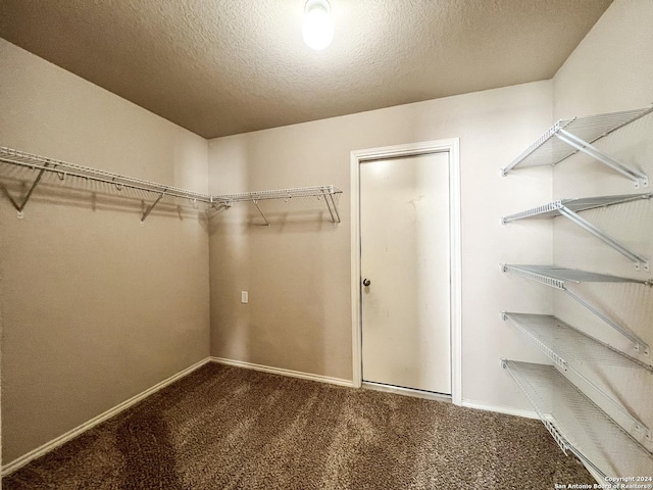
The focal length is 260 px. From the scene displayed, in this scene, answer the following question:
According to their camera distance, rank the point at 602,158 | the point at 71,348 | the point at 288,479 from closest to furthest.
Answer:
1. the point at 602,158
2. the point at 288,479
3. the point at 71,348

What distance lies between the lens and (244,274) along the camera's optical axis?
2.63m

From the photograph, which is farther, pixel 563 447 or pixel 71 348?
pixel 71 348

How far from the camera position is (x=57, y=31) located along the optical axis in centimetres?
138

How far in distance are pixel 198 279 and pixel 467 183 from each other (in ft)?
8.51

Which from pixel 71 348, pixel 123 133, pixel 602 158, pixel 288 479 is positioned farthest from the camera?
pixel 123 133

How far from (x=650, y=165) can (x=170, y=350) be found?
3.26 m

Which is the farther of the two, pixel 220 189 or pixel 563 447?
pixel 220 189

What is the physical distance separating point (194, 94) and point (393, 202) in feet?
5.77

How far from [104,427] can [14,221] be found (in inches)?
56.4

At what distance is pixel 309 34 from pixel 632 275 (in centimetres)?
182

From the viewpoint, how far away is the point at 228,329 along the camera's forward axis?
2688mm

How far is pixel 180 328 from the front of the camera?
2432mm

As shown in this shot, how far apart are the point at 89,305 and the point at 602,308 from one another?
305cm

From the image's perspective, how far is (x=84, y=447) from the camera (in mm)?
1604

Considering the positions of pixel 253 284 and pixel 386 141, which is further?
pixel 253 284

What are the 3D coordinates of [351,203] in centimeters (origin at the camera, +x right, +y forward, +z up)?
(22, 226, 36)

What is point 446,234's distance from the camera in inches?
81.6

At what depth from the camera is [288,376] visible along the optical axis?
8.04ft

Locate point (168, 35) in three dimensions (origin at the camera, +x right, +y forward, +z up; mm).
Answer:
(-858, 1417, 1141)

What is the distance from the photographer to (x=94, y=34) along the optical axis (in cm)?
140

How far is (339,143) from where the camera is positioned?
230cm

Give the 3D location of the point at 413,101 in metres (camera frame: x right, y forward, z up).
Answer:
(0.70, 2.08, 1.15)
